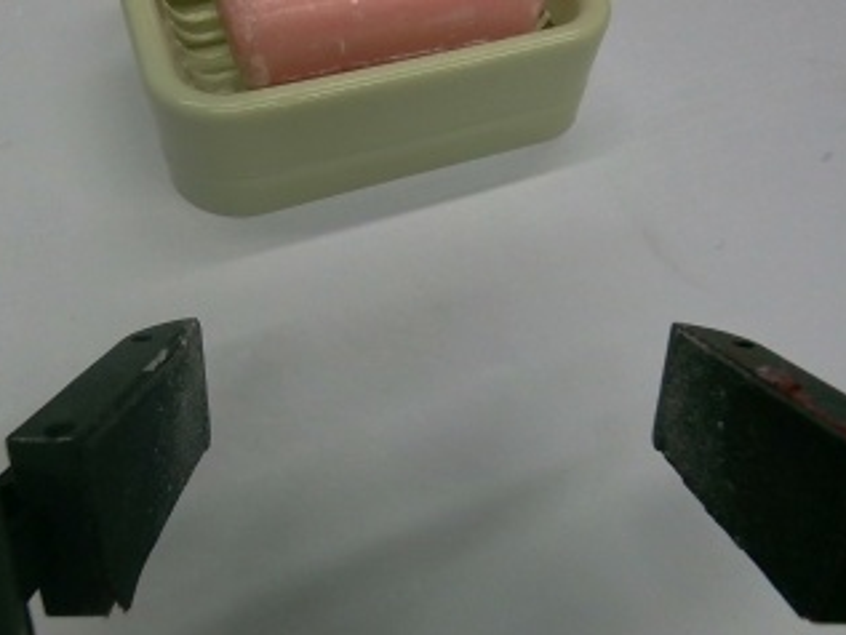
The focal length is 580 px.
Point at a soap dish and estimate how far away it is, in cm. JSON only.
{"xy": [270, 148], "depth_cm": 13.6}
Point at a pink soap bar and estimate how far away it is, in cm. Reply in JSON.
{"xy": [300, 38], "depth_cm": 12.9}
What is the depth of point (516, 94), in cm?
15.1
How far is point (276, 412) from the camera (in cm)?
12.8
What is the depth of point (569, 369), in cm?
13.7
